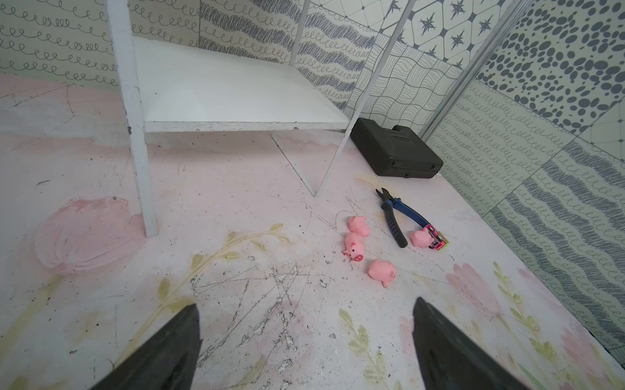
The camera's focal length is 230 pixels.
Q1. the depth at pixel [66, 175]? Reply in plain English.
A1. Roughly 30.8 cm.

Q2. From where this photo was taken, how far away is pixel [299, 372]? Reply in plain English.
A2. It's roughly 25.9 cm from the lens.

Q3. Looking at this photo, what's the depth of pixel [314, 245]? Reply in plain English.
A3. Depth: 38.4 cm.

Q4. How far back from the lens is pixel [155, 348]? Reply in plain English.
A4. 7.1 cm, roughly.

